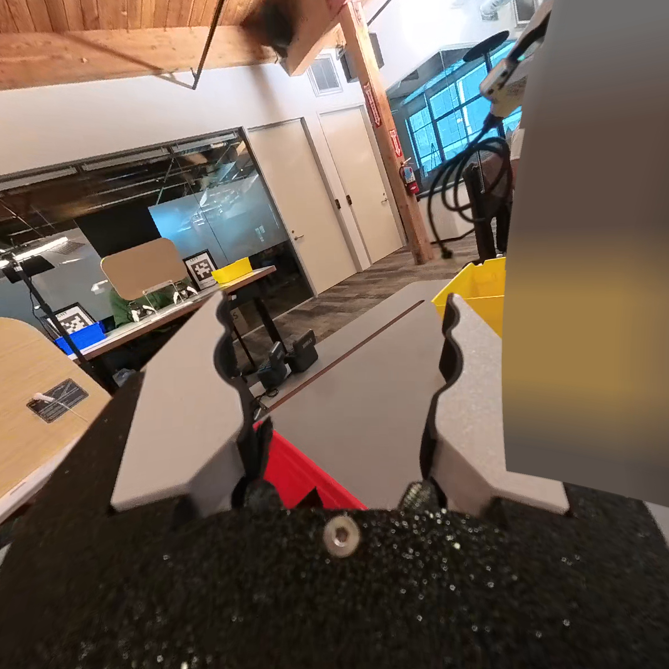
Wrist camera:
Please report the distance between the lens and the grey table at pixel <352, 383>.
Options: 1.4 meters | 0.6 meters
Answer: 0.6 meters
Work out whether point <272, 425> or the switch at pixel <502, 85> is the more distant one.
Options: the switch at pixel <502, 85> | point <272, 425>
Answer: the switch at pixel <502, 85>
Is point <187, 299> nearer than 0.99 meters to the camera or not?
Options: Yes | No
Answer: No
